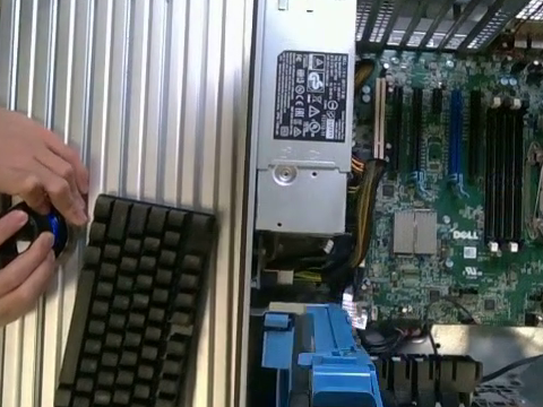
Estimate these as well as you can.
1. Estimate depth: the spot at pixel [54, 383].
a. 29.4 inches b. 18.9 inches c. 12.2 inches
b
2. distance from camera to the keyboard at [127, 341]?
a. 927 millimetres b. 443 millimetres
b
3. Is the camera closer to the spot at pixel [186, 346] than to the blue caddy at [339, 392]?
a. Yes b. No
b
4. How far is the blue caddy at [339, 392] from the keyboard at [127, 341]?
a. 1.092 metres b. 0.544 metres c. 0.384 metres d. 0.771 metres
c
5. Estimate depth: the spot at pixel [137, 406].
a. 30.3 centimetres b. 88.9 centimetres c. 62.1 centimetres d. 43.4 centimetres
d
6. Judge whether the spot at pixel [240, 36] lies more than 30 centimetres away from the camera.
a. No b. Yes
b
